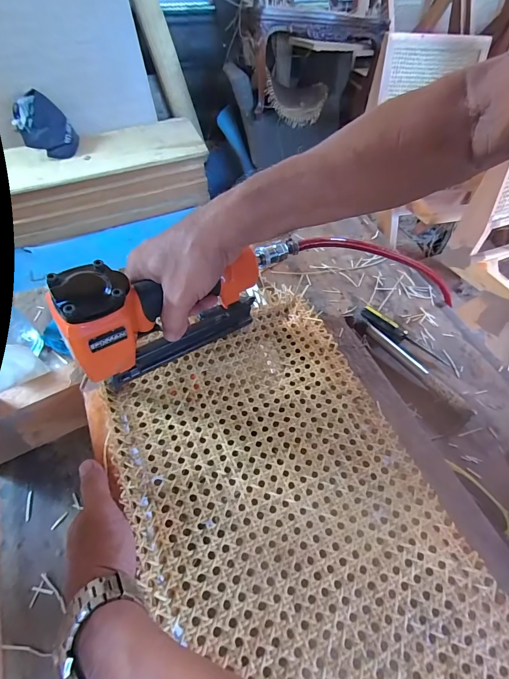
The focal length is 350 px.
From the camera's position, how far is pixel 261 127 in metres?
1.729

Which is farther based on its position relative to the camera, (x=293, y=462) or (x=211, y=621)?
(x=293, y=462)

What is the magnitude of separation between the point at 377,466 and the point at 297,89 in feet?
7.311

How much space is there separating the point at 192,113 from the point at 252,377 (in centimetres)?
197.6

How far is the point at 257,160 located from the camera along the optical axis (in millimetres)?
1867

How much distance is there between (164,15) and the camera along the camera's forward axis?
5.069 ft

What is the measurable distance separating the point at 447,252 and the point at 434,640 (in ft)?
4.131

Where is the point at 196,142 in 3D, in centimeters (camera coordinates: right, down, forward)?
(-28.4, -95.4, 169.1)

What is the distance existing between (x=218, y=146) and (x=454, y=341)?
6.525ft

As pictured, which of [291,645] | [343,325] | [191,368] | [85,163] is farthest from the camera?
[85,163]

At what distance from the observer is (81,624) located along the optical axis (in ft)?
0.773

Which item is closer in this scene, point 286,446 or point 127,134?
point 286,446

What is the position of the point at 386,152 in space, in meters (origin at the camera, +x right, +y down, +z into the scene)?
(0.106, -0.150, 0.281)

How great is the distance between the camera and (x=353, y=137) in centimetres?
28.4

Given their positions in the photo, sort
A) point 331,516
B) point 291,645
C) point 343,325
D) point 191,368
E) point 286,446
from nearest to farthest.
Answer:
point 291,645
point 331,516
point 286,446
point 191,368
point 343,325

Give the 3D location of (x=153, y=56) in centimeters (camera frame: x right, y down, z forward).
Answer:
(-47.5, -133.1, 164.1)

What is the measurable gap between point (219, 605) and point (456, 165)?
0.429 metres

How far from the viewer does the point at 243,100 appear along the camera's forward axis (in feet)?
5.575

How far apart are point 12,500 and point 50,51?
186.5cm

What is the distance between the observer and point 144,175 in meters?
1.631

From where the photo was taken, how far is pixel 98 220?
5.604ft

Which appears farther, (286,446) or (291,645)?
(286,446)

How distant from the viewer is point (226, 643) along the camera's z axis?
11.29 inches
